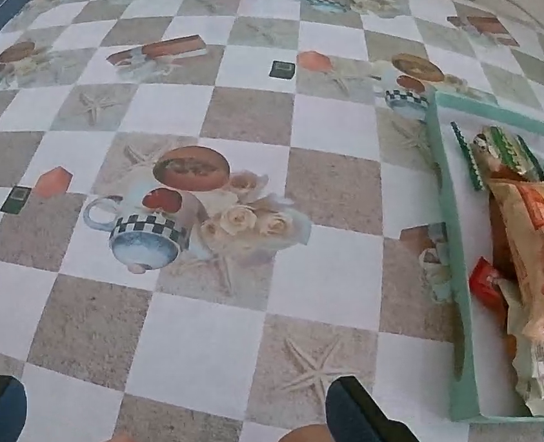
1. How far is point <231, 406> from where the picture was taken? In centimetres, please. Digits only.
19.0
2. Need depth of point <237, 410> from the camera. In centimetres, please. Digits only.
18.9
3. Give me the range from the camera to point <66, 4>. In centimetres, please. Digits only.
42.4
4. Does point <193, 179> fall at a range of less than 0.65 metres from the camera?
yes
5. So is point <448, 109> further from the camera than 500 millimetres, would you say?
no
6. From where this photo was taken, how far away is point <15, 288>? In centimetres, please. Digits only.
21.6
